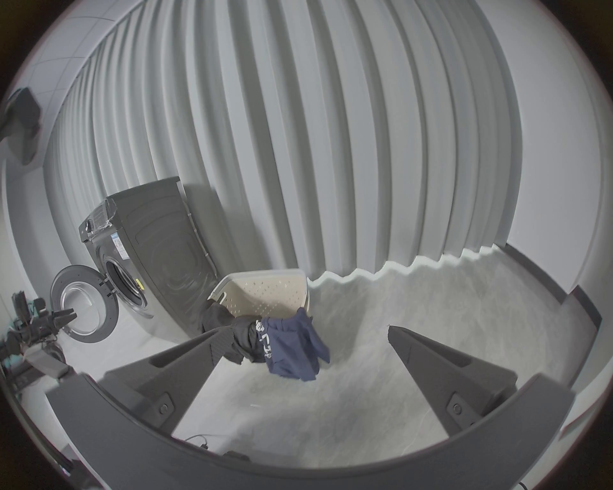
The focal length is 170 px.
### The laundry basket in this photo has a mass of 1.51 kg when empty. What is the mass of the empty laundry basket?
1.51 kg

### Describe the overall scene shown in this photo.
A wide fisheye view shows a grey front-loading machine with its round door open, next to a pale basket with dark garments hanging over its side. A long, pleated, light-coloured curtain hangs behind them above a pale floor. Two dark gripper jaws reach in from the bottom of the view.

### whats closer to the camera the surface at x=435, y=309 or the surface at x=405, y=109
surface at x=405, y=109

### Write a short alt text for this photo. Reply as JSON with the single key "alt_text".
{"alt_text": "Fisheye view of a laundry basket with dark clothes draped over its edge, beside a front-loading washing machine with its door open, in front of a pale curtain."}

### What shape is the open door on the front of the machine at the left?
The door is round.

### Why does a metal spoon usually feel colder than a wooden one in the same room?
Metal conducts heat away from your hand faster than wood does.

